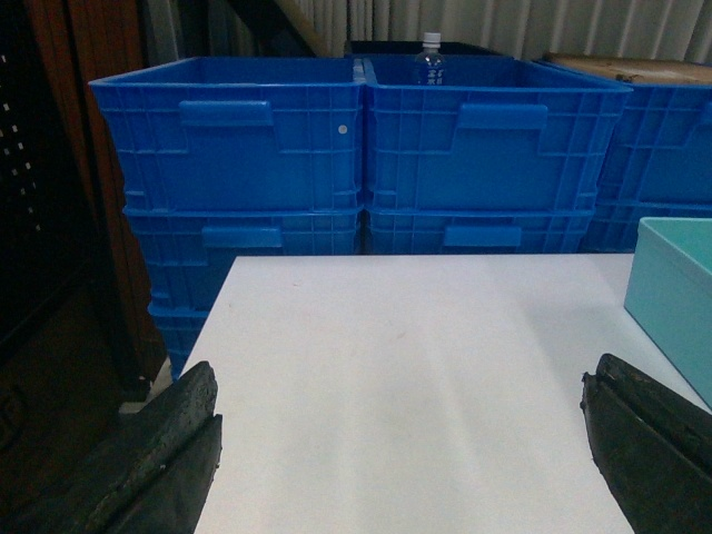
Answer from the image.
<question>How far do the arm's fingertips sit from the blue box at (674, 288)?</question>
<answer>Approximately 413 mm</answer>
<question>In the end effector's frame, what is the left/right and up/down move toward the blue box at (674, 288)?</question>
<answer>276 mm right, then 147 mm down</answer>
